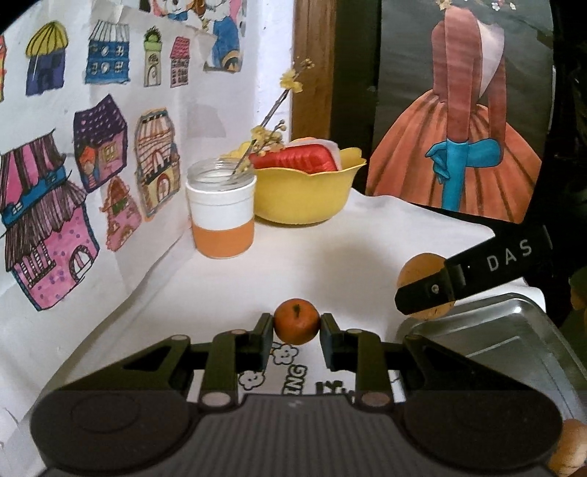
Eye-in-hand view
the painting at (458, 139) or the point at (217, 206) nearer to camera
The point at (217, 206).
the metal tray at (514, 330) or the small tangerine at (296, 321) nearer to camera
The small tangerine.
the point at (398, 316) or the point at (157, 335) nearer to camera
The point at (157, 335).
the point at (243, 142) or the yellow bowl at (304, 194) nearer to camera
The yellow bowl at (304, 194).
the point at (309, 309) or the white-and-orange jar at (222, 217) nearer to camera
The point at (309, 309).
